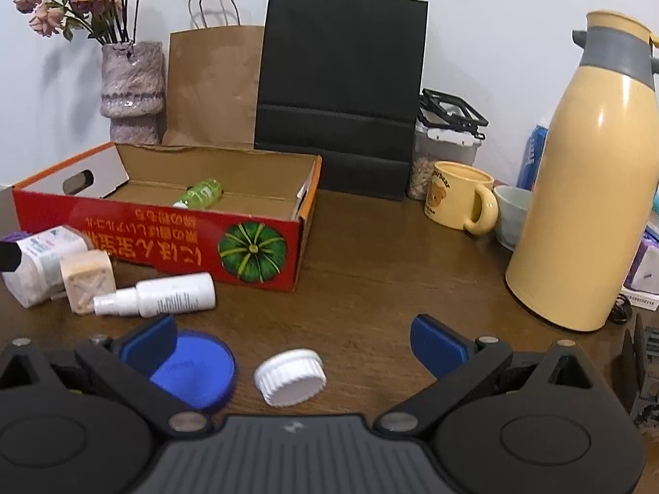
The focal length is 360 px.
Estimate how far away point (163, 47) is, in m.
0.653
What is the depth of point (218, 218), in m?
0.289
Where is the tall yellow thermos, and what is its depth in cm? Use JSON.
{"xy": [593, 192], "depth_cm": 23.3}
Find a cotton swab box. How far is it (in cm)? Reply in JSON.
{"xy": [37, 264], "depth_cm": 24.2}
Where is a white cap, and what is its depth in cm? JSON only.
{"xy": [291, 375], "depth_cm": 18.4}
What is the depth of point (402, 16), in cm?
45.7
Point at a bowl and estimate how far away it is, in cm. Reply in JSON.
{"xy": [511, 212], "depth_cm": 40.8}
